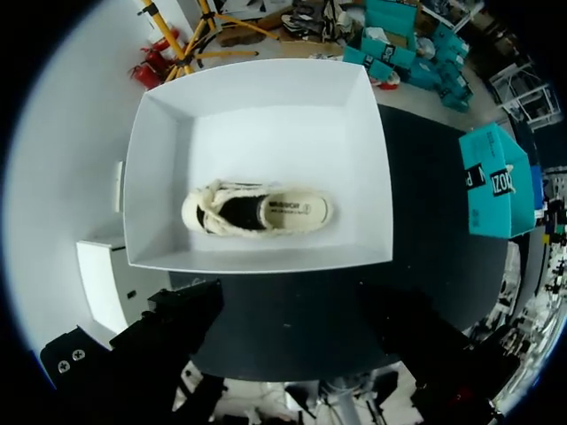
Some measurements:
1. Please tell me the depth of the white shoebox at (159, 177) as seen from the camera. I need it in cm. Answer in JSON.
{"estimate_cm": 29.8}
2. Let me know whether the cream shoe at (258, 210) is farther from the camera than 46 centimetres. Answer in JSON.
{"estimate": false}
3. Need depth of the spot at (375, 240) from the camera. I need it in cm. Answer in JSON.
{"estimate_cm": 25.3}
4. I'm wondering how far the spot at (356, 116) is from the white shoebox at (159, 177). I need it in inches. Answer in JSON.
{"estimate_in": 15.1}
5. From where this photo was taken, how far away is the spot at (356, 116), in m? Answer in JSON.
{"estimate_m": 0.275}
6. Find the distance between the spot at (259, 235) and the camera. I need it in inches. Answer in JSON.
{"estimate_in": 9.9}
